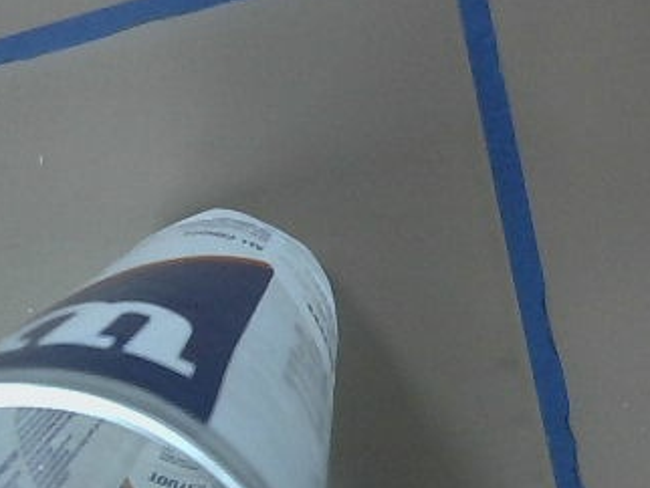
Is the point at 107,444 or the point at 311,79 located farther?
the point at 311,79

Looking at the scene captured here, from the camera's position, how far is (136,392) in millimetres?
138

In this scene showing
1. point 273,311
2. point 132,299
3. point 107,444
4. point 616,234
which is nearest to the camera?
point 132,299

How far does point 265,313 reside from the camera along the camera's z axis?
0.199 metres

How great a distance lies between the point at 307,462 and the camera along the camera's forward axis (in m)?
0.162

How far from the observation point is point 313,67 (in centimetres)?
32.3

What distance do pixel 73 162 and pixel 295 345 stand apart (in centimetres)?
16.2

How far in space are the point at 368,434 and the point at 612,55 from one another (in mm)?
148

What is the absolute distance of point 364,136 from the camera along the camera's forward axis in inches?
12.70

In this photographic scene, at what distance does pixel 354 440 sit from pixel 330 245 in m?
0.068

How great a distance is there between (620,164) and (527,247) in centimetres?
3.9

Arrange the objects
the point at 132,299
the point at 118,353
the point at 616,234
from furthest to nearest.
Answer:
the point at 616,234 > the point at 132,299 > the point at 118,353

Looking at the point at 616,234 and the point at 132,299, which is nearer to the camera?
the point at 132,299

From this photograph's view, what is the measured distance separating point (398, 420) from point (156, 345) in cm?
18.0

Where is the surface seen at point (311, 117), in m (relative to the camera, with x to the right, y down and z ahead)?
(-0.005, -0.042, 0.324)

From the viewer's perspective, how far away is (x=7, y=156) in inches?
13.00

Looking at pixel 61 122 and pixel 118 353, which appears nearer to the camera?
pixel 118 353

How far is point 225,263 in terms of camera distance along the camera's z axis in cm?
22.4

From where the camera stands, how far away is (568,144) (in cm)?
31.9

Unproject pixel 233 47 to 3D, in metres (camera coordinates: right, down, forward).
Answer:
(-0.031, -0.066, 0.325)

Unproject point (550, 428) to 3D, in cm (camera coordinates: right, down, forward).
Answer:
(7.6, 6.3, 32.1)

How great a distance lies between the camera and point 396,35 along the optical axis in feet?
1.054

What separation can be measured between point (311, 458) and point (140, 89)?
19.4cm
